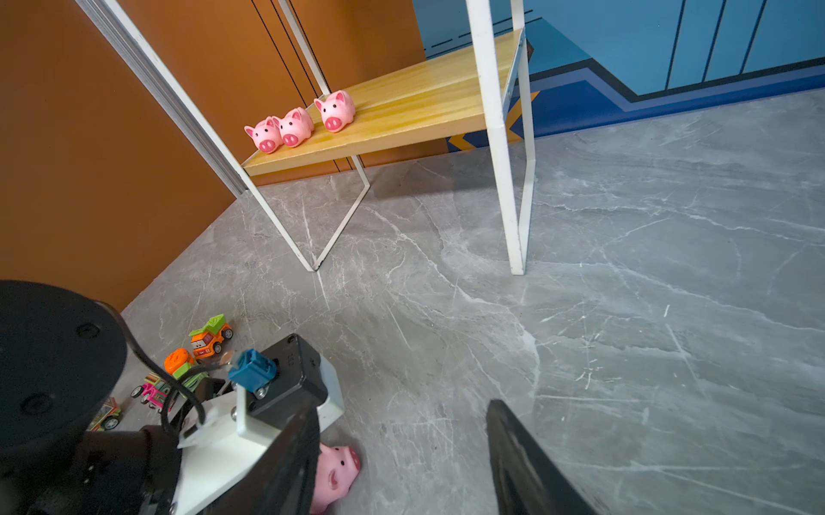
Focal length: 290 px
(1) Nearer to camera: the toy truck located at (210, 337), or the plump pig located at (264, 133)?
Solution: plump pig
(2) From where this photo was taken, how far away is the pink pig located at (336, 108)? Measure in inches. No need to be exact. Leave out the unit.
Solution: 11
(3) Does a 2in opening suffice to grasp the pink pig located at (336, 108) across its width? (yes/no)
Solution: yes
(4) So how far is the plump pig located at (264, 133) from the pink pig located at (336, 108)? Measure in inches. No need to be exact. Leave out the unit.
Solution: 4
